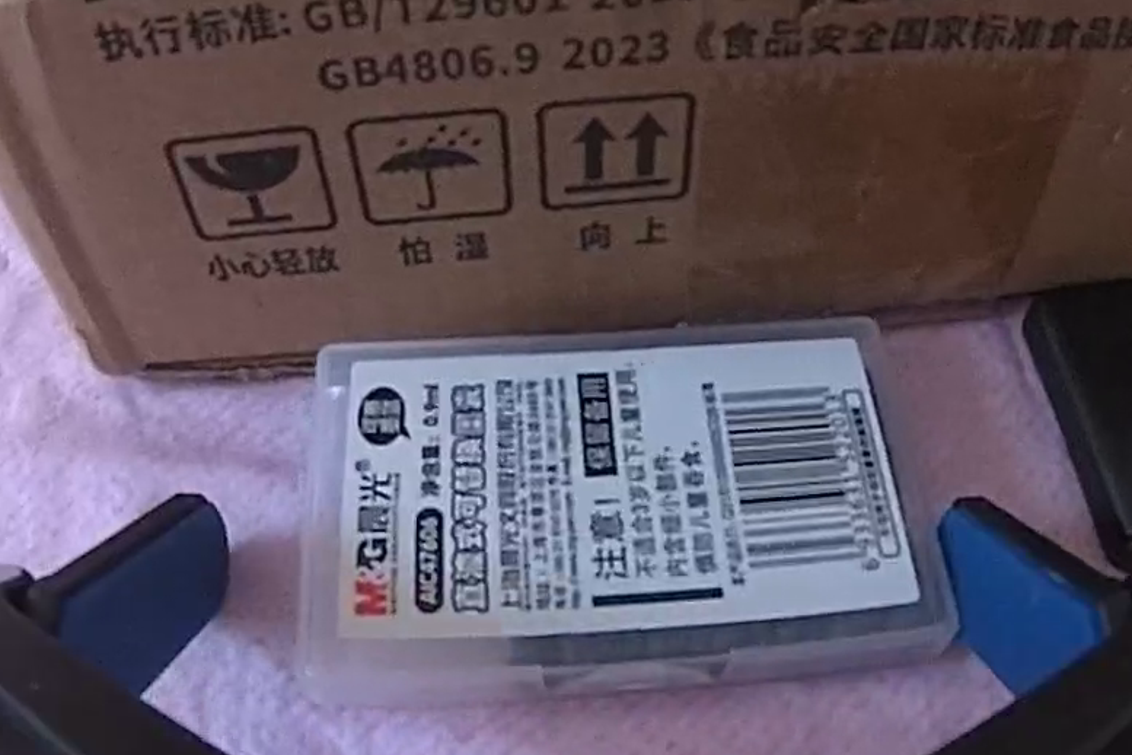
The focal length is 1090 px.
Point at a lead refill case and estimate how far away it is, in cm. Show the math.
Position in the image: (533, 516)
Opposite edges: (308, 528), (905, 498)
Span in the image = sqrt((905 - 308)**2 + (528 - 498)**2) = 598 px
True span ~ 8.2 cm
Distance from the camera = focal length * true span / span in the image = 1090 * 8.2 / 598 = 14.9 cm
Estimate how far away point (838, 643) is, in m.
0.132
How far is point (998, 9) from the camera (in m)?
0.129
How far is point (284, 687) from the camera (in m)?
0.135
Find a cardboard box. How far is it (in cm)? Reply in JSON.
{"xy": [679, 115], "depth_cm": 13.8}
